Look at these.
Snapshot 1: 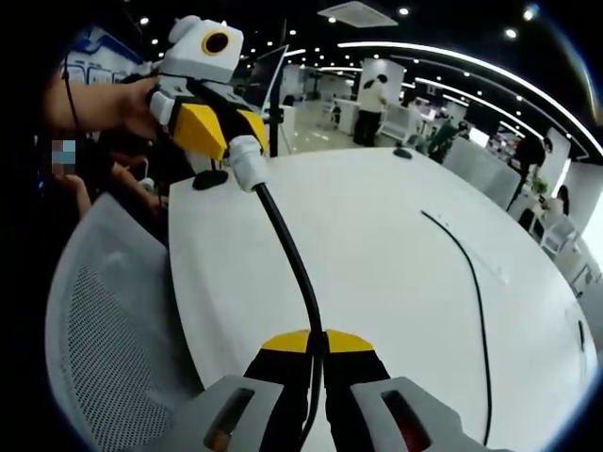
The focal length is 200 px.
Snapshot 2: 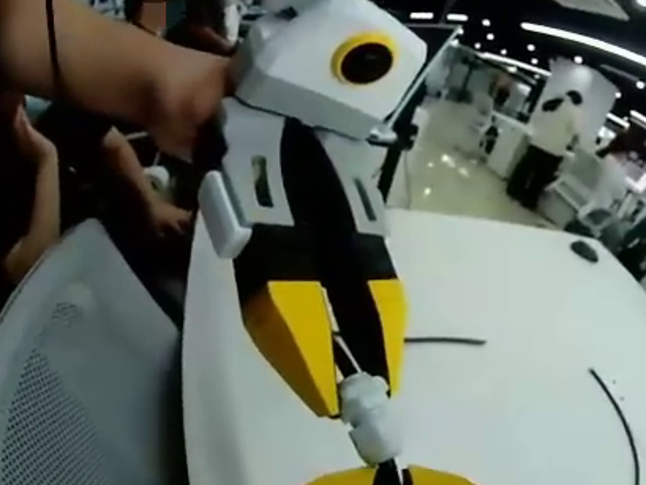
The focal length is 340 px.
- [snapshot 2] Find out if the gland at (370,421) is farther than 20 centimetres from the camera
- nope
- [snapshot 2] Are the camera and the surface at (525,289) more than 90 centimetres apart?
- nope
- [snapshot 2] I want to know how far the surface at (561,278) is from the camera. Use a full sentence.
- In camera coordinates, the surface at (561,278) has a depth of 59.2 centimetres.
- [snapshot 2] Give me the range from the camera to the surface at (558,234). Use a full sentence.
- The scene depth at the surface at (558,234) is 81.1 centimetres.
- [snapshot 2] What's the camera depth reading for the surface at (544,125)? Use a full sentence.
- Looking through the camera, the surface at (544,125) is about 279.6 centimetres away.
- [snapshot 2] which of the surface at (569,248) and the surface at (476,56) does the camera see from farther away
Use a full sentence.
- Looking at the surface at (569,248) and the surface at (476,56), the one further back is the surface at (476,56).
